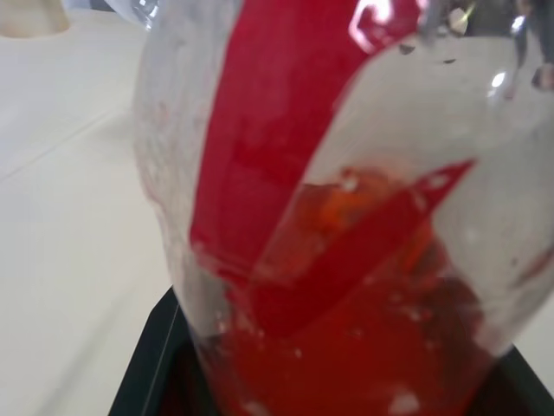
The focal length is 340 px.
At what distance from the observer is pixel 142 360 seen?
6.2 cm

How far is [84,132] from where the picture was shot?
29.9 cm

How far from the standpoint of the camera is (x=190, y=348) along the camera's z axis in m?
0.064

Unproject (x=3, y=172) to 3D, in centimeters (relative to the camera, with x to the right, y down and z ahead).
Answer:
(-21.1, -2.8, 25.9)

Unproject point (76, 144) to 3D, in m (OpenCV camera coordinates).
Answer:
(-0.169, -0.054, 0.286)

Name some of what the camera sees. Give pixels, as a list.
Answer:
- drink [346,364]

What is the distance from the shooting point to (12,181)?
9.80 inches

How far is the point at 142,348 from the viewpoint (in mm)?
64

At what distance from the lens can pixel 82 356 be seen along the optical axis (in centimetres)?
14.7

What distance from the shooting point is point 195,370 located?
6.3 centimetres

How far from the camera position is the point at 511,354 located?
70 millimetres
